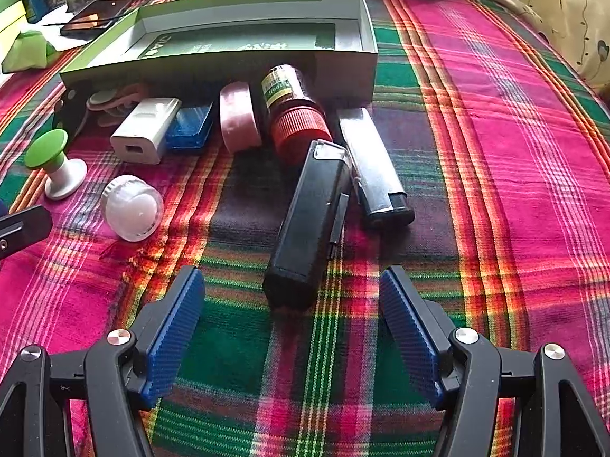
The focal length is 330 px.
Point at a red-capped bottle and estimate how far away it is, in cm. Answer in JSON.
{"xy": [291, 110], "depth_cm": 15.4}
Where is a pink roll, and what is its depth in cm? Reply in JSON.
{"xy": [240, 117], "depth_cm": 16.4}
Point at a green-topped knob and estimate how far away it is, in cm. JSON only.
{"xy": [48, 149], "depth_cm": 15.1}
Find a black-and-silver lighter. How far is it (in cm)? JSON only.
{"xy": [376, 165], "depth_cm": 15.2}
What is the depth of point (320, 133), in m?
0.149
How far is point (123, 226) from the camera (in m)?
0.131
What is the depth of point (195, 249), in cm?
14.0
